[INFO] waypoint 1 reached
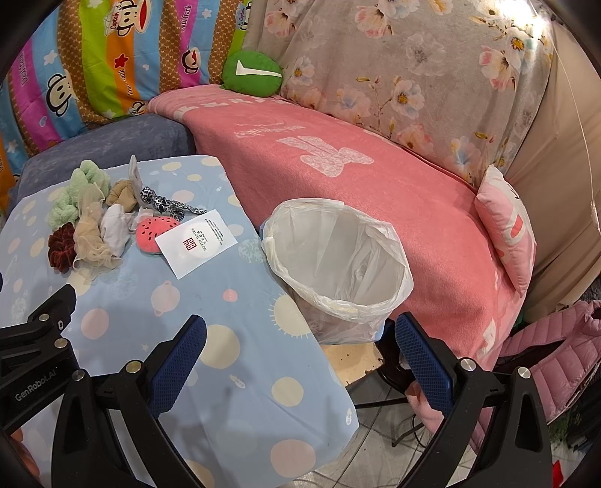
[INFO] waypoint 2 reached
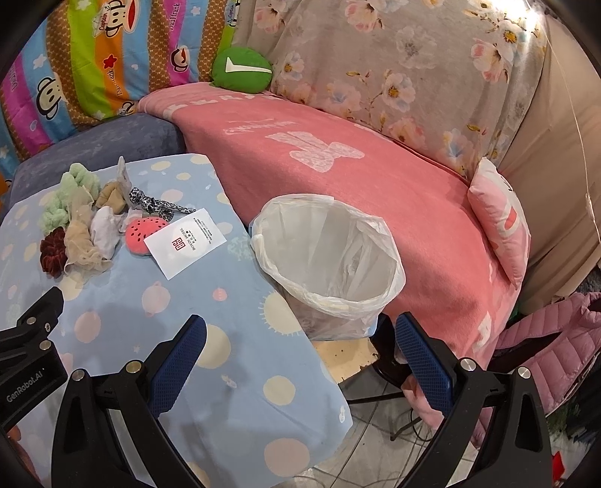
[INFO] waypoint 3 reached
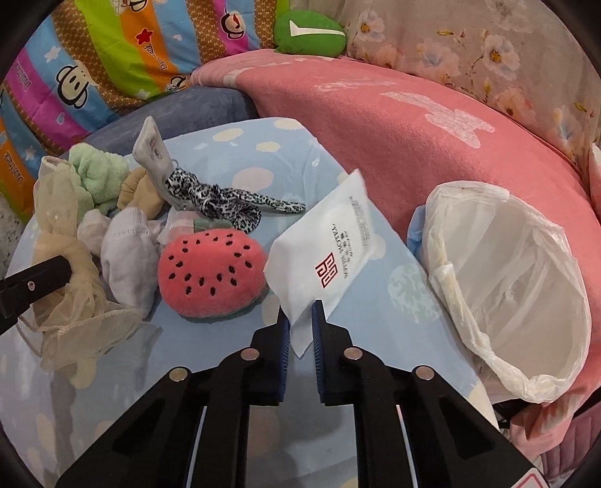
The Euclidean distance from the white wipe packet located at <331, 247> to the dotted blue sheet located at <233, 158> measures 0.21 m.
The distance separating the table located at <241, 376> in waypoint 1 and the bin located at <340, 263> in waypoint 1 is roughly 0.35 m.
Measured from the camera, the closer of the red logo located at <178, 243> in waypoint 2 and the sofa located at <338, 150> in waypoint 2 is the red logo.
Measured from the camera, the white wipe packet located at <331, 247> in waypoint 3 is 0.13 m away.
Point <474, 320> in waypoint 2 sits 0.35 m from the camera.
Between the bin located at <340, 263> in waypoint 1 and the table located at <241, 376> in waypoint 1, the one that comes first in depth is the table.
